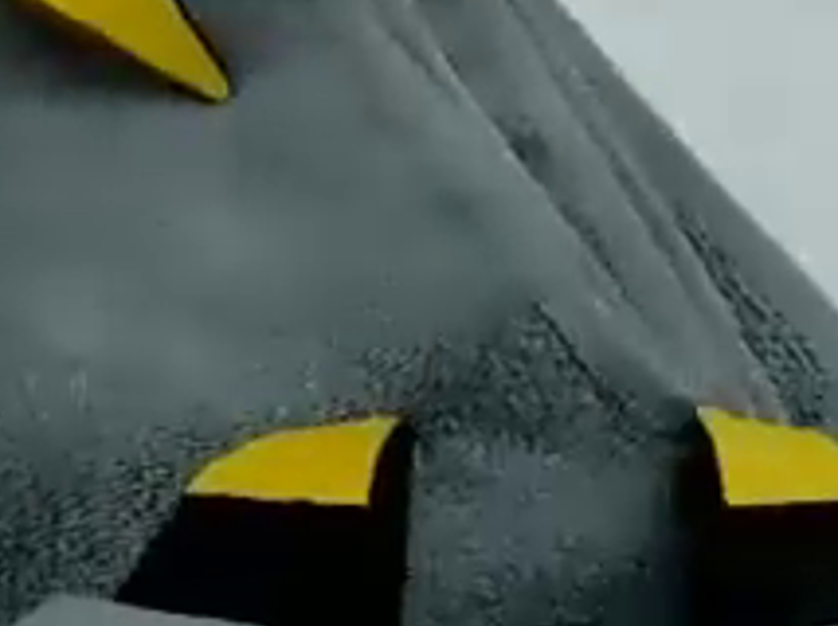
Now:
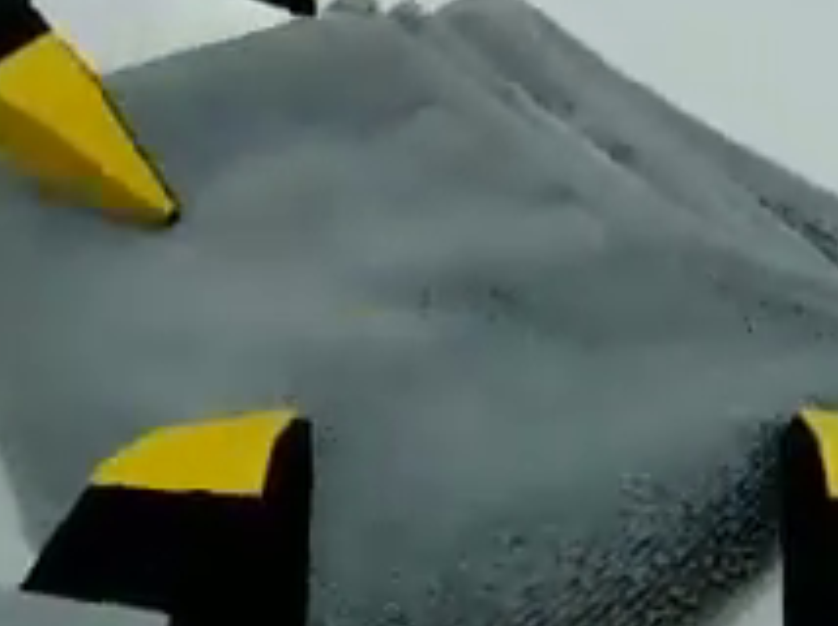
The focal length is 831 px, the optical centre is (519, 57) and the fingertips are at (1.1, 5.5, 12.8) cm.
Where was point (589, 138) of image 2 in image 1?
[496, 123]
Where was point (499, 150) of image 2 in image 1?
[404, 122]
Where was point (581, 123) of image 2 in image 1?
[491, 98]
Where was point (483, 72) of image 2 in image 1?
[400, 13]
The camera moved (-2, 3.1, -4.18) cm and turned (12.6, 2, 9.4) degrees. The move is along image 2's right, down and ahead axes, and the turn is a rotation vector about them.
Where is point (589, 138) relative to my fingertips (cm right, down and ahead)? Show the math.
Match in image 1: (496, 123)
Lens distortion: small
Without the rotation = (496, 123) rotated by (-12.6, -2, -9.4) degrees = (492, 318)
Shift in y = 318 - 138 = 180 px
Pixels from centre = 318 - 57 = 261 px
Depth = (focal length × move down - pixels from centre × move ahead) / shift = (831 × 3.1 - 261 × (-4.18)) / 180 = (2576.1 - (-1090.98)) / 180 = 3667.08 / 180 = 20.4 cm
Right of the camera = (x - centre x) × depth / focal length = (589 - 519) × 20.4 / 831 = 1.7 cm
Down from the camera = (y - centre y) × depth / focal length = (138 - 57) × 20.4 / 831 = 2.0 cm
From the fingertips = (right, down, depth) - fingertips = (1.7, 2.0, 20.4) - (1.1, 5.5, 12.8) = (0.6, -3.5, 7.6) cm
Between the fingers? no
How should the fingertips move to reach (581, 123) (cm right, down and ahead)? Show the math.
Match in image 1: (491, 98)
Lens distortion: small
Without the rotation = (491, 98) rotated by (-12.6, -2, -9.4) degrees = (483, 292)
Shift in y = 292 - 123 = 169 px
Pixels from centre = 292 - 57 = 235 px
Depth = (focal length × move down - pixels from centre × move ahead) / shift = (831 × 3.1 - 235 × (-4.18)) / 169 = (2576.1 - (-982.3)) / 169 = 3558.4 / 169 = 21.1 cm
Right of the camera = (x - centre x) × depth / focal length = (581 - 519) × 21.1 / 831 = 1.6 cm
Down from the camera = (y - centre y) × depth / focal length = (123 - 57) × 21.1 / 831 = 1.7 cm
From the fingertips = (right, down, depth) - fingertips = (1.6, 1.7, 21.1) - (1.1, 5.5, 12.8) = (0.5, -3.8, 8.3) cm
Between the fingers? no
